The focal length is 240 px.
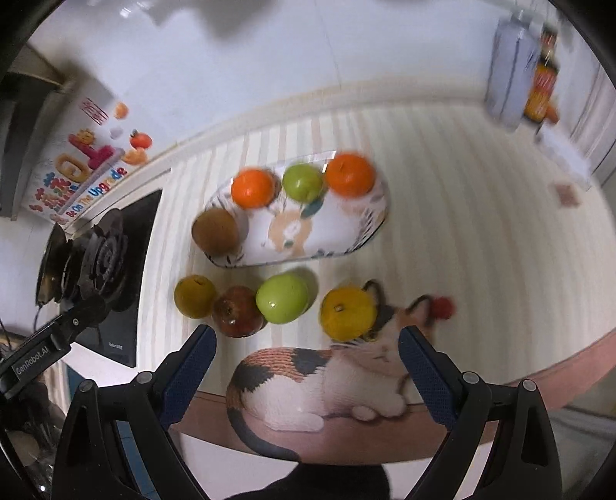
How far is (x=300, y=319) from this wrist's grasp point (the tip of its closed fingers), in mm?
161

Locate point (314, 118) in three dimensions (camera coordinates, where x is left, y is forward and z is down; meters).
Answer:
(-0.016, 0.394, -0.271)

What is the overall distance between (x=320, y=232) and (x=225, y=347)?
0.205 meters

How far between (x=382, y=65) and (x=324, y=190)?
0.860 ft

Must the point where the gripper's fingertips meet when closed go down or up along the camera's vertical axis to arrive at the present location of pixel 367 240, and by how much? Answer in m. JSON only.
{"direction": "up", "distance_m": 0.060}

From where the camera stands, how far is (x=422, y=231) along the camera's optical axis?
0.275 meters

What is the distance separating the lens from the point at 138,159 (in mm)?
449

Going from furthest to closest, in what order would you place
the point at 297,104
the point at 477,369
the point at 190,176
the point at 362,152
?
the point at 190,176 → the point at 297,104 → the point at 362,152 → the point at 477,369

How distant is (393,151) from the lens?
1.061 feet

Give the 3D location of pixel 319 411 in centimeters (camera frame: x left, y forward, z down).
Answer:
(-1.5, 24.2, 17.9)

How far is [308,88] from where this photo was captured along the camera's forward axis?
34.6cm

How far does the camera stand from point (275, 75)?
1.033ft

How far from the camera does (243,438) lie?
0.251 meters

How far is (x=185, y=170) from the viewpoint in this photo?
18.20 inches

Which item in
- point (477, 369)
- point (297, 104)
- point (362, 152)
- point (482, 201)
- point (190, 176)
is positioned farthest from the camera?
point (190, 176)

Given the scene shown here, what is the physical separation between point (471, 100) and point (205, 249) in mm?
558

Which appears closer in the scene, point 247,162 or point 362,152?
point 362,152

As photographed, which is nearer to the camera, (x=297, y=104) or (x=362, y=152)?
(x=362, y=152)

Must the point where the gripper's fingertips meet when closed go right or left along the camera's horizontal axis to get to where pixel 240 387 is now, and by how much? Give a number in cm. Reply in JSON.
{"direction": "left", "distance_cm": 9.0}

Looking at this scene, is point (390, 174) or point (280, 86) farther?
point (280, 86)

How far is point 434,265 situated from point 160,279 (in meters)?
0.442

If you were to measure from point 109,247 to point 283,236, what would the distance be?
485 millimetres

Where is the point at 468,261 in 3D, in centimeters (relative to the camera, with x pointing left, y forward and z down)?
(-20.1, 24.5, 0.0)

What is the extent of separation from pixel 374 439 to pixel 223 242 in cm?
31.2

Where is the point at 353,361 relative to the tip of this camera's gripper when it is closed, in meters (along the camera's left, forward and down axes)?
(-0.053, 0.123, 0.078)

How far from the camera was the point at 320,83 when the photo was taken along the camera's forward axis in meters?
0.337

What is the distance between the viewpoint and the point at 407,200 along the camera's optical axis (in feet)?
0.963
